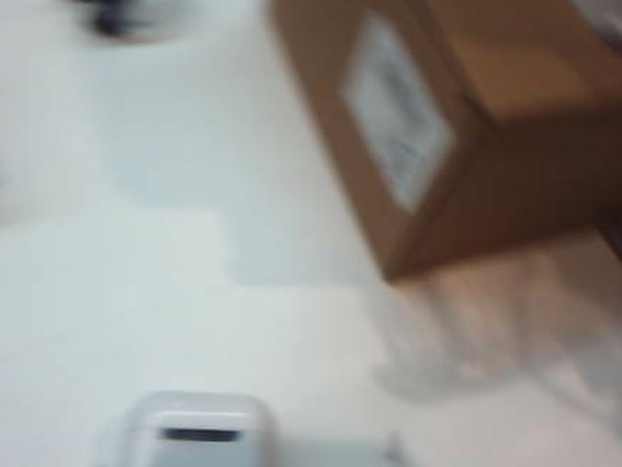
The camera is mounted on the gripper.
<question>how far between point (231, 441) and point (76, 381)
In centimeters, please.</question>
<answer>5.9</answer>
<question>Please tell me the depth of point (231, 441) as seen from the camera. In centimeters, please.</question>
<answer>18.2</answer>
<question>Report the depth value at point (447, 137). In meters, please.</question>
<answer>0.191</answer>
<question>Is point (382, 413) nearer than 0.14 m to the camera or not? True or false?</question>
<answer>false</answer>
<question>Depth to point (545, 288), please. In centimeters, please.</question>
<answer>25.9</answer>
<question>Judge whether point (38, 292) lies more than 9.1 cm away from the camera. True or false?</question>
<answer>true</answer>
